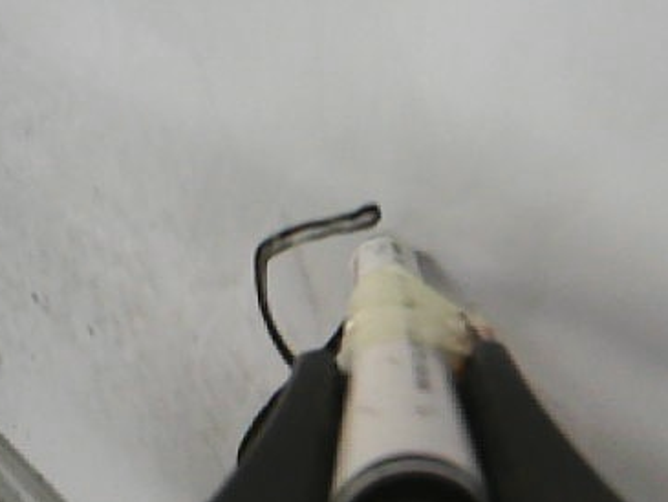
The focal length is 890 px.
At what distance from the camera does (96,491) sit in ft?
0.972

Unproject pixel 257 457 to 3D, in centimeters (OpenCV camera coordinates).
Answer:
(-0.7, 2.0, 9.1)

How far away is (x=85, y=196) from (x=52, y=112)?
0.026m

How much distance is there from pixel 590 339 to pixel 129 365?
143 mm

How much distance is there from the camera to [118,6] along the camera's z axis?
0.239m

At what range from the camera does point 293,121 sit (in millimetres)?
215

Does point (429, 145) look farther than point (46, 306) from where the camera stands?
No

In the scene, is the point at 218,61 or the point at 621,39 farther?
the point at 218,61

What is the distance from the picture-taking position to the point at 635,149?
16.9 centimetres

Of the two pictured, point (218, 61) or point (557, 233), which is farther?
point (218, 61)

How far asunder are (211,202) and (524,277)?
3.50 inches

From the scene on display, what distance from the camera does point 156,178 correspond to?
9.74 inches

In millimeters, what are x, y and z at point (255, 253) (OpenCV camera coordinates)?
(-20, 1, 234)

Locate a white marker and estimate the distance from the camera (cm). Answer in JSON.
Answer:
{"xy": [392, 391], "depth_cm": 9.8}

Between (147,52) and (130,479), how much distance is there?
13.0 centimetres

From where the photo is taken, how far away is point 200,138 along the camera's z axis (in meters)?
0.234

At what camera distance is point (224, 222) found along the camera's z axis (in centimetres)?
23.7

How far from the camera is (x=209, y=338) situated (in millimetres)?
251
